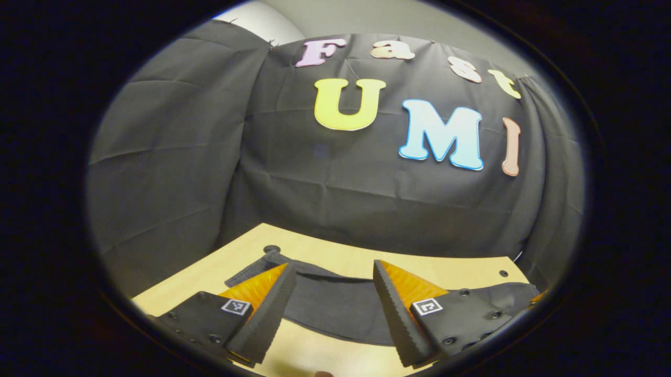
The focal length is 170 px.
Camera-to-point (237, 106) range? Reply in plain English. Roughly 34.8 inches.
From point (234, 172), how far is point (339, 228)? Reply in plain English. Close to 35.1 inches.
What's the distance to point (420, 180) from the camera position? Reply in plain English. I'd say 24.6 inches.
